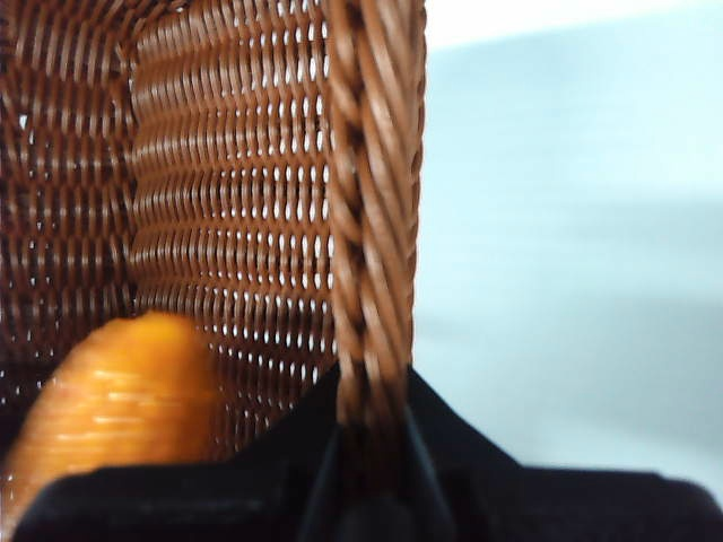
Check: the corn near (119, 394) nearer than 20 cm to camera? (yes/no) yes
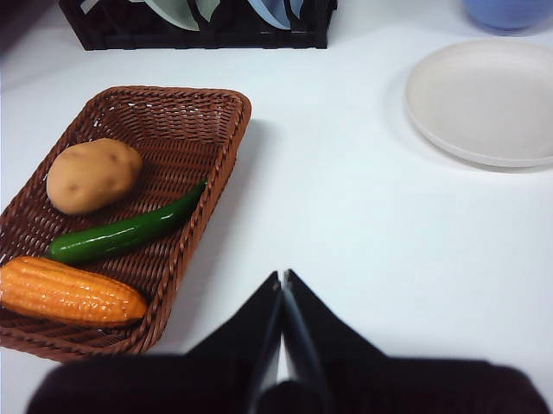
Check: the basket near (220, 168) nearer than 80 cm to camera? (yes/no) yes
